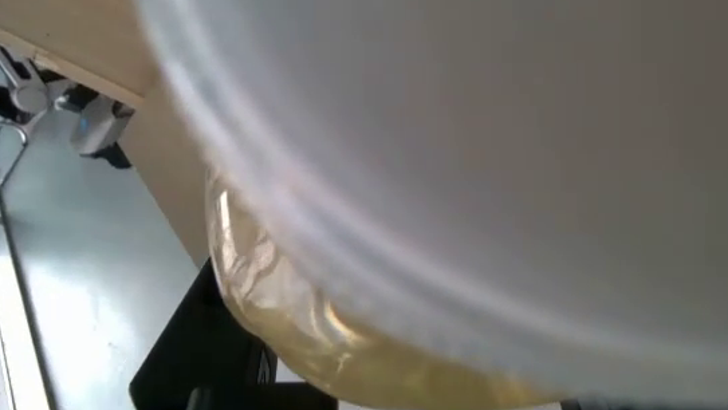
Out of the point at (x=91, y=201) and the point at (x=31, y=158), closest to the camera is the point at (x=91, y=201).
The distance from the camera to the point at (x=19, y=44) is 0.46 m.
Comparing the point at (x=130, y=332) with the point at (x=191, y=209), the object at greater depth is the point at (x=130, y=332).
In this image, the depth of the point at (x=47, y=386) is roughly 1.64 m.
Measured point to point, the point at (x=130, y=332) and the point at (x=19, y=44) are 1.28 m apart.
From the lens, the point at (x=93, y=342) is about 1.59 m away.
